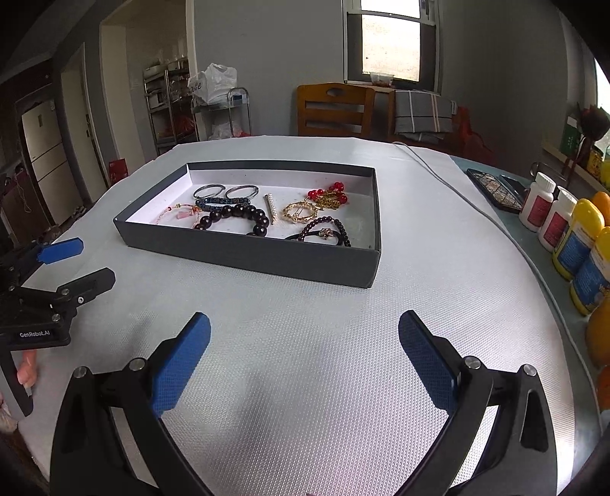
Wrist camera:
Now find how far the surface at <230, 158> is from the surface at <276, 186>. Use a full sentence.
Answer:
The surface at <276, 186> and the surface at <230, 158> are 19.8 centimetres apart.
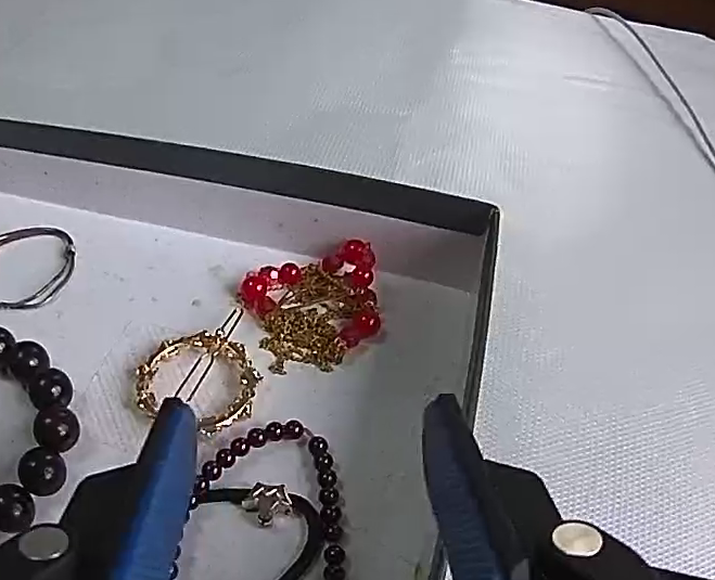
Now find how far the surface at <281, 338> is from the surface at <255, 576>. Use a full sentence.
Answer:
The surface at <255, 576> and the surface at <281, 338> are 8.4 centimetres apart.
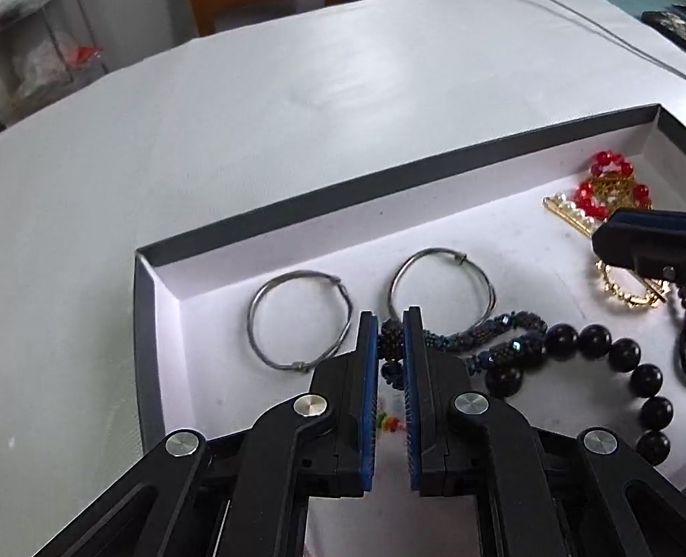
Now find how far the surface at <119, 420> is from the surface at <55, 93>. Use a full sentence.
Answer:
The surface at <55, 93> and the surface at <119, 420> are 94.9 centimetres apart.
